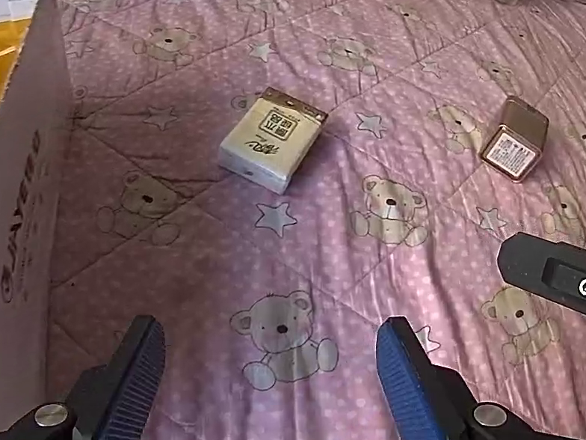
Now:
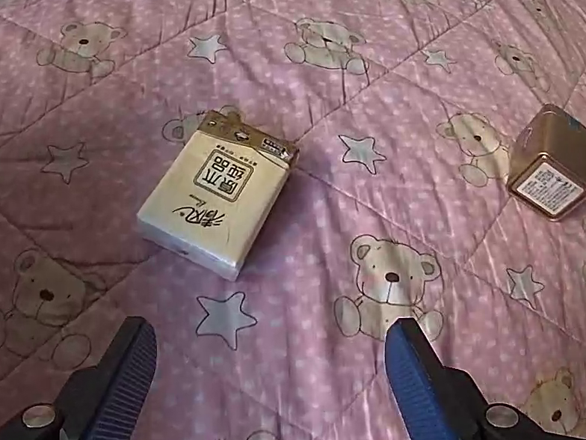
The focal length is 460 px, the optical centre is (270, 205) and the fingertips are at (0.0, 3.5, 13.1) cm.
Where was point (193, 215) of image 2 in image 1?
[258, 147]
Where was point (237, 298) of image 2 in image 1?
[283, 206]
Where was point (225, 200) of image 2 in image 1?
[279, 139]
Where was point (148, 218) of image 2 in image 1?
[227, 146]
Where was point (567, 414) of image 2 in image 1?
[529, 314]
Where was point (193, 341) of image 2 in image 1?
[253, 231]
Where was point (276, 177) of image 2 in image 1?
[313, 130]
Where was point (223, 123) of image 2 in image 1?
[277, 95]
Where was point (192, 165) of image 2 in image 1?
[257, 117]
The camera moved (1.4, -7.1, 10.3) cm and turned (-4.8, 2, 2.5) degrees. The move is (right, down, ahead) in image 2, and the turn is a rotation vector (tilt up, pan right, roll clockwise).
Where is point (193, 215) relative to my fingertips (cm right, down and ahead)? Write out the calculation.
Same point in image 1: (258, 147)
Lens distortion: small
Corrected for the turn = (258, 147) rotated by (4.8, -2, -2.5) degrees = (238, 108)
Disparity in y = 108 - 215 = -107 px
Pixels from centre = 108 - 205 = -97 px
Depth = (focal length × move down - pixels from centre × move ahead) / disparity = (460 × (-7.1) - (-97) × 10.3) / (-107) = (-3266 - (-999.1)) / (-107) = -2266.9 / (-107) = 21.2 cm
Right of the camera = (x - centre x) × depth / focal length = (193 - 270) × 21.2 / 460 = -3.5 cm
Down from the camera = (y - centre y) × depth / focal length = (215 - 205) × 21.2 / 460 = 0.5 cm
Offset = (right, down, depth) - fingertips = (-3.5, 0.5, 21.2) - (0.0, 3.5, 13.1) = (-3.5, -3.0, 8.1) cm
Would the fingertips close on that exact spot? no
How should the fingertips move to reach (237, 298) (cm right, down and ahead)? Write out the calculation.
Same point in image 1: (283, 206)
Lens distortion: small
Corrected for the turn = (283, 206) rotated by (4.8, -2, -2.5) degrees = (266, 167)
Disparity in y = 167 - 298 = -131 px
Pixels from centre = 167 - 205 = -38 px
Depth = (focal length × move down - pixels from centre × move ahead) / disparity = (460 × (-7.1) - (-38) × 10.3) / (-131) = (-3266 - (-391.4)) / (-131) = -2874.6 / (-131) = 21.9 cm
Right of the camera = (x - centre x) × depth / focal length = (237 - 270) × 21.9 / 460 = -1.6 cm
Down from the camera = (y - centre y) × depth / focal length = (298 - 205) × 21.9 / 460 = 4.4 cm
Offset = (right, down, depth) - fingertips = (-1.6, 4.4, 21.9) - (0.0, 3.5, 13.1) = (-1.6, 0.9, 8.8) cm
Would the fingertips close on that exact spot? no
